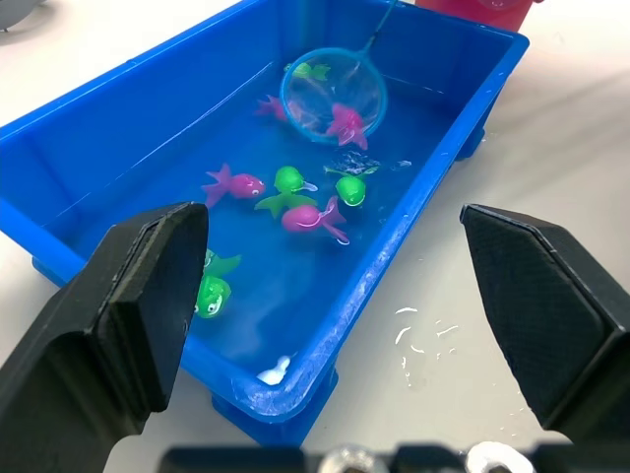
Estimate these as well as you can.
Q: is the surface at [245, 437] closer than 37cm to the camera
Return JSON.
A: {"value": true}
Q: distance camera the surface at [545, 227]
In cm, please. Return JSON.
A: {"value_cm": 7.3}
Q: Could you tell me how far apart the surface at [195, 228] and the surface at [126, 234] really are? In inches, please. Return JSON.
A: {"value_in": 0.7}
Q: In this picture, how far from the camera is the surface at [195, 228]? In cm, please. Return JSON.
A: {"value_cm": 8.6}
